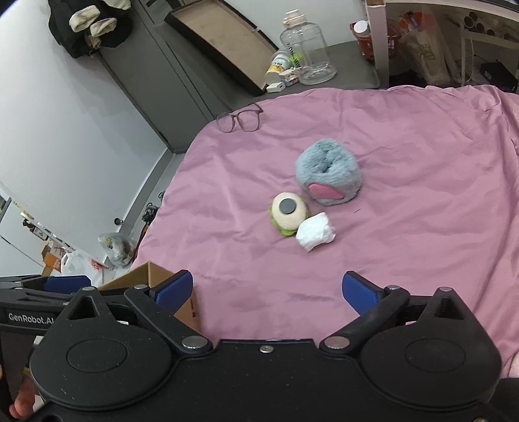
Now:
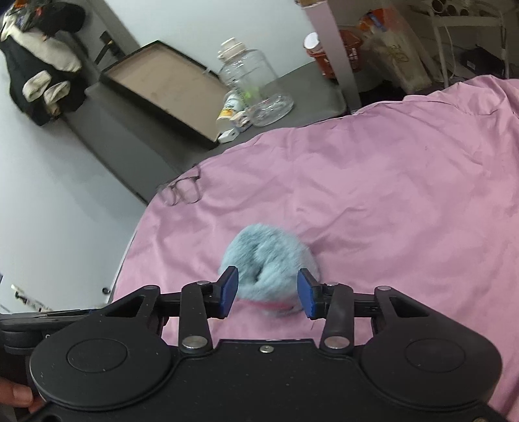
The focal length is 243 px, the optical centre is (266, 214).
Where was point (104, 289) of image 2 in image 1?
[117, 219]
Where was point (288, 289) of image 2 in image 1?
[347, 178]
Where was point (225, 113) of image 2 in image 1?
[275, 68]
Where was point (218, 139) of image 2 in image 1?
[265, 88]
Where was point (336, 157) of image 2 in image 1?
[374, 114]
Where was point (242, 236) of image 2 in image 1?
[318, 144]
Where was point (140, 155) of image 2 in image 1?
[172, 95]
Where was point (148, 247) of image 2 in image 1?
[207, 161]
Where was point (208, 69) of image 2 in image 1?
[258, 28]
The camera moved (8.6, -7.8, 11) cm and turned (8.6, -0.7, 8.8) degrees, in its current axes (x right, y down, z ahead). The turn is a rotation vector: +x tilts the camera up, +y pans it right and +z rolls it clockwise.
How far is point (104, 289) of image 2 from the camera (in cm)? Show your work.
In image 1: (117, 219)
Lens distortion: too large to triangulate
Depth ≈ 112.2 cm
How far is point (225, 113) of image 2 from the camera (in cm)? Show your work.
In image 1: (275, 68)
Lens distortion: too large to triangulate
Depth ≈ 63.2 cm
